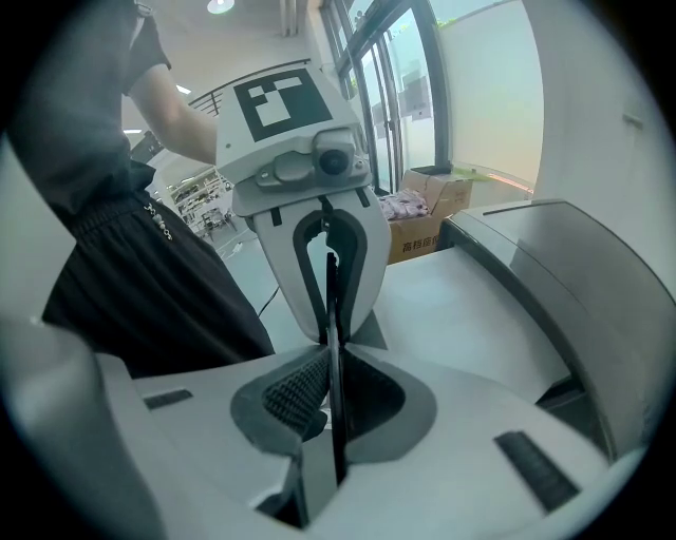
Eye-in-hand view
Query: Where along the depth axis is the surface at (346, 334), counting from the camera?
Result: 11.9 centimetres
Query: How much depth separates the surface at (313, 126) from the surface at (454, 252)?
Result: 6.6 centimetres
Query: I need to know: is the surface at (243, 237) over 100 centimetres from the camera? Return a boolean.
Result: true
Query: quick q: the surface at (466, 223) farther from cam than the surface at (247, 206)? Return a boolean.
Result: true
